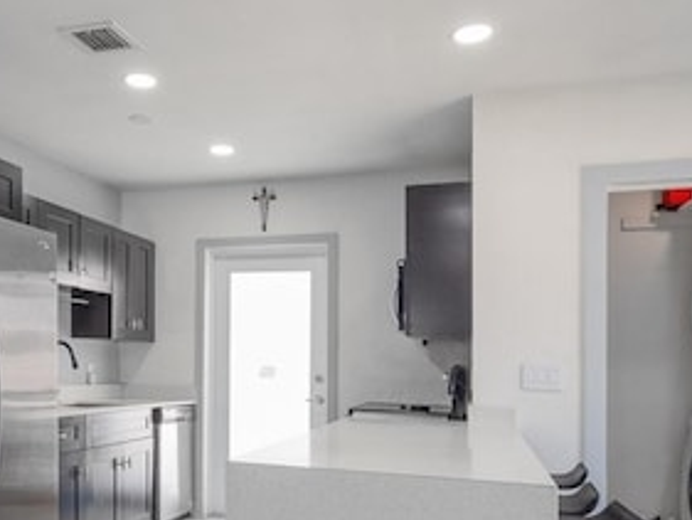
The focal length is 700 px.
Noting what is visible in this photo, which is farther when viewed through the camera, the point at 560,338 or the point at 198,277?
the point at 198,277

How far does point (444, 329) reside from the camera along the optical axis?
4.19 metres

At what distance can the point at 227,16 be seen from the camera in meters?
2.88

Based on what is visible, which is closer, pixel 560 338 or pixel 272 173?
pixel 560 338

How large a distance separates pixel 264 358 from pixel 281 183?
1.35m

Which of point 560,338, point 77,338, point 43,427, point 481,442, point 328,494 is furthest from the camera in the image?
point 77,338

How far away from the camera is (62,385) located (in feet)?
15.3

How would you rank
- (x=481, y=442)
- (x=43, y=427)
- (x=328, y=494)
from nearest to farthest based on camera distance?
(x=328, y=494), (x=481, y=442), (x=43, y=427)

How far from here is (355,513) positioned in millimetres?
1878

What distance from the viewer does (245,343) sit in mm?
5441

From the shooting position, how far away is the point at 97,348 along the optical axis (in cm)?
514

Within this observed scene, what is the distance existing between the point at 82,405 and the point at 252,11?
2792 millimetres

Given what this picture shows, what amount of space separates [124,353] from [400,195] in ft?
8.09

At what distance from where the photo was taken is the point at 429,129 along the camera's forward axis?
4.44 metres

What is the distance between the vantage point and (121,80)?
3.42m

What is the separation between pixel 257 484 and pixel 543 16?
216cm

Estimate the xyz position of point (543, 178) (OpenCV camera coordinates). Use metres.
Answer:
(0.93, -0.38, 3.76)

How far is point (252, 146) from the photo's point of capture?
4624 mm

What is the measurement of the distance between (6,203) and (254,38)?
144 centimetres

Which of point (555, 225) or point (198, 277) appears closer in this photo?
point (555, 225)

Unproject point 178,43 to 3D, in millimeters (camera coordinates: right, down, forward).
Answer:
(-741, -924, 3084)

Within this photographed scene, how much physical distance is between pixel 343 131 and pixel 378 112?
0.38 m

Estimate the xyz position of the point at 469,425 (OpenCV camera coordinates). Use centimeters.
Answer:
(51, 72, 311)
